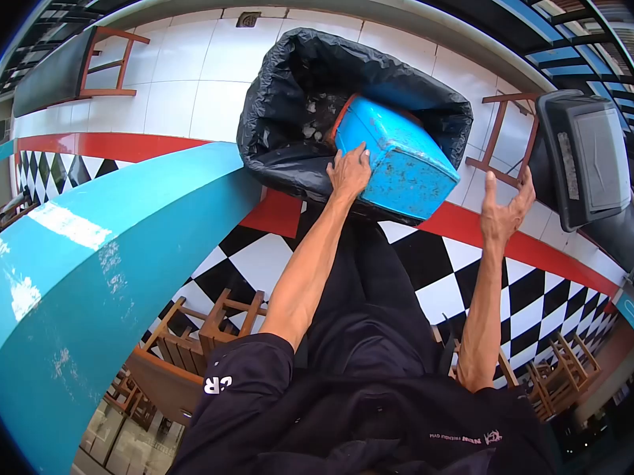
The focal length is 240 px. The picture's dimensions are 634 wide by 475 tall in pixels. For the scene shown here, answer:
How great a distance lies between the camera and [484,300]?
321mm

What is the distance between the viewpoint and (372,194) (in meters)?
0.539

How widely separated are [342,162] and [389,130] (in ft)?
0.428

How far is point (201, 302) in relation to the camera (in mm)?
1693

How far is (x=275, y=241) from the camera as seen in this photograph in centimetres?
139.1

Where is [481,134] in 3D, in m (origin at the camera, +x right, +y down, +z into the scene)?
(0.867, -0.553, 0.992)

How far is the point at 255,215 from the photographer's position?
110.4 centimetres

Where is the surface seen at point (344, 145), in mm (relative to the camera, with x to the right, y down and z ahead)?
(77, -261, 655)

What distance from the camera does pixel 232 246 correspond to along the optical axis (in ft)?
4.602

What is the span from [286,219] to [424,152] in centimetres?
84.0

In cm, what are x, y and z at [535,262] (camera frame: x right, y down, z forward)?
(153.4, 17.4, 119.6)

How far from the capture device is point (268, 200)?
3.858 ft

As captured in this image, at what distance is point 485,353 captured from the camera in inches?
11.92

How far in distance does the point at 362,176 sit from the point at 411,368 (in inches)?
14.62

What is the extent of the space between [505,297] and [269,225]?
5.756 feet

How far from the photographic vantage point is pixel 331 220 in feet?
1.352
